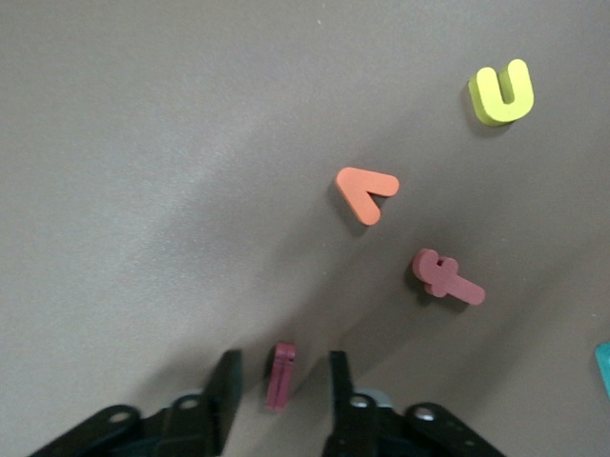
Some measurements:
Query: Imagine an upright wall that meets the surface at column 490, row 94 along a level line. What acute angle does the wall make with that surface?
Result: approx. 88 deg
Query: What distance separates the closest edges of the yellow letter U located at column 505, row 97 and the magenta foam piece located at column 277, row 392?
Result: approx. 5 inches
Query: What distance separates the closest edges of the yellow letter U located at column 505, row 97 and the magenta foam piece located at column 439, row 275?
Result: approx. 2 inches
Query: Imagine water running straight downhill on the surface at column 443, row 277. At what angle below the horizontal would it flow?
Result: approx. 1 deg
